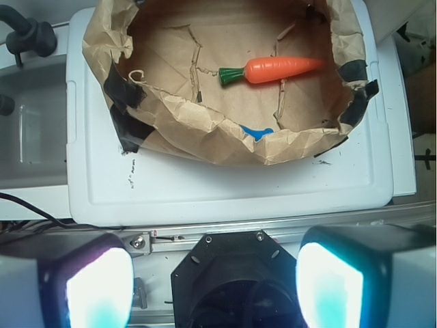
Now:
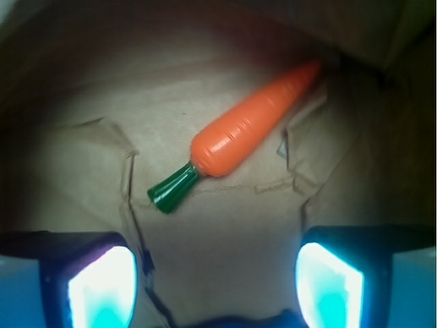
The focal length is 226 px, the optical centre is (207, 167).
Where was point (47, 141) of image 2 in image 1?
[159, 34]
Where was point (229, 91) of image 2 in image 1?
[249, 23]
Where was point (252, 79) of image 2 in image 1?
[261, 19]
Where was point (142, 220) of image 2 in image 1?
[199, 76]
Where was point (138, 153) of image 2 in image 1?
[202, 46]
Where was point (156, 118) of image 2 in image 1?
[213, 31]
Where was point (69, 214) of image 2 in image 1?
[164, 69]
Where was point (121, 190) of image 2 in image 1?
[192, 61]
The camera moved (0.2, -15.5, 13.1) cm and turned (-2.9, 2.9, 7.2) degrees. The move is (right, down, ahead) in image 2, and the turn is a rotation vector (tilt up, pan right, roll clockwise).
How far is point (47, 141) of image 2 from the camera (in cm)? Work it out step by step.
Same point in image 1: (159, 34)
Lens distortion: too large to triangulate
Estimated depth ~ 13.2 cm
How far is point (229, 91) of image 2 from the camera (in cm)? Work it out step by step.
Same point in image 1: (249, 23)
Lens distortion: too large to triangulate
Estimated depth ~ 14.0 cm
